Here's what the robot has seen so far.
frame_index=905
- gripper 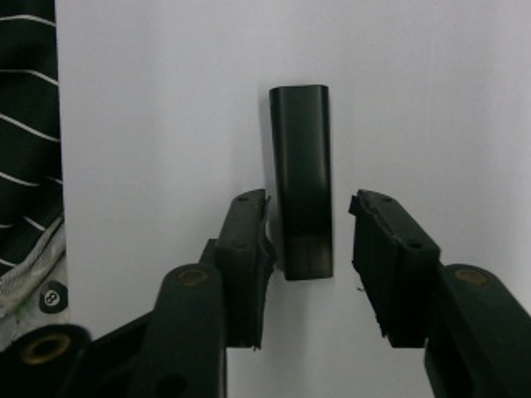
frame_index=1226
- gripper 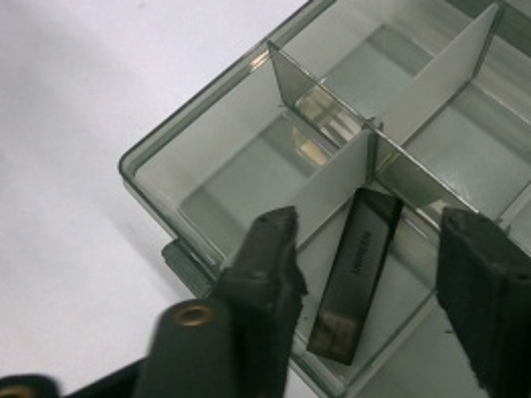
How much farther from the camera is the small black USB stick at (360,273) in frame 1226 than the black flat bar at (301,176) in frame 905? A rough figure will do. 4cm
